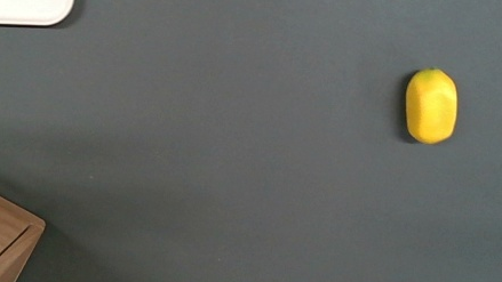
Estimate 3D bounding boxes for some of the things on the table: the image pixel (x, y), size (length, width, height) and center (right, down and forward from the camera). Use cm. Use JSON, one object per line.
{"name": "yellow bell pepper", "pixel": [431, 96], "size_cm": [7.5, 4.5, 4.7], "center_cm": [19.1, -4.0, 49.1]}

